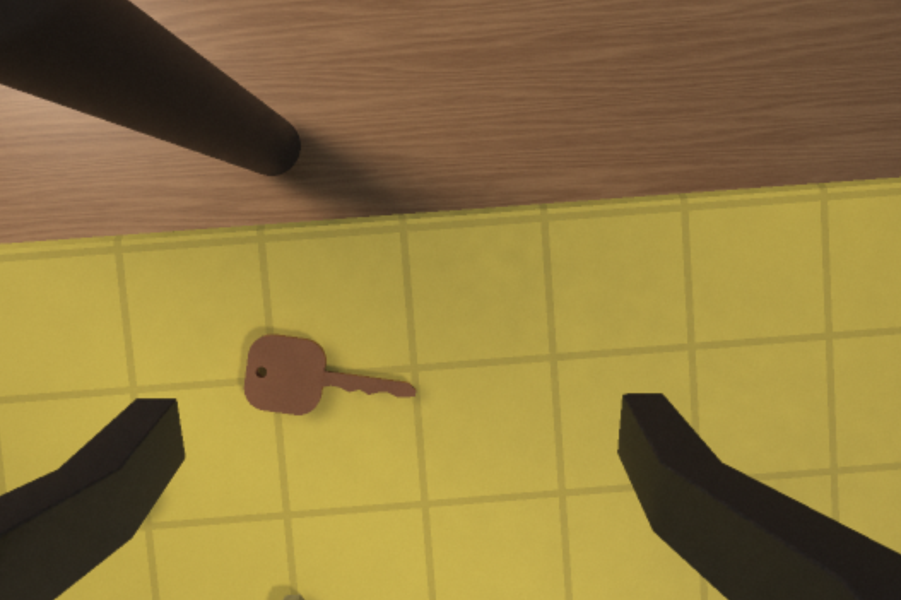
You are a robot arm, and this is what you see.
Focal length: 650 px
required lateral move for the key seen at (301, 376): left
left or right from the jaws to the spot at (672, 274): right
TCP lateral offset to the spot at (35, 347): left 14 cm
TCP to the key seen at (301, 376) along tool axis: 10 cm
